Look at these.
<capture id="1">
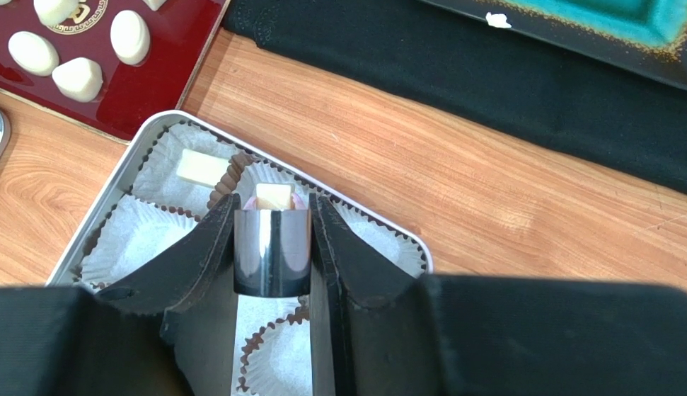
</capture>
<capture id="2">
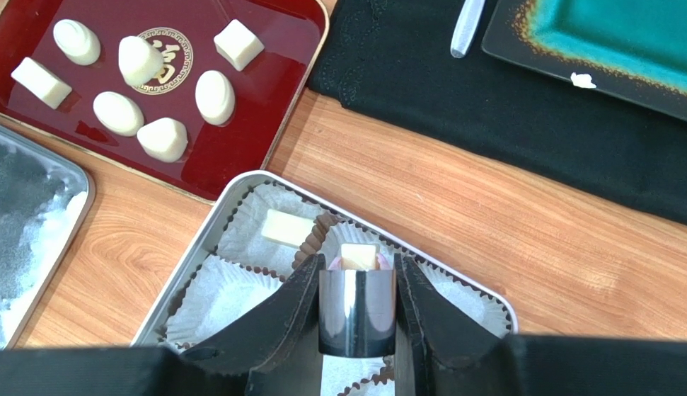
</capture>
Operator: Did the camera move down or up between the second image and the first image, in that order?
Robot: Down
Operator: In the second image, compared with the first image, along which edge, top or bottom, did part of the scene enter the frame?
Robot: Top
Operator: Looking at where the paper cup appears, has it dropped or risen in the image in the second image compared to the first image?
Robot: Dropped
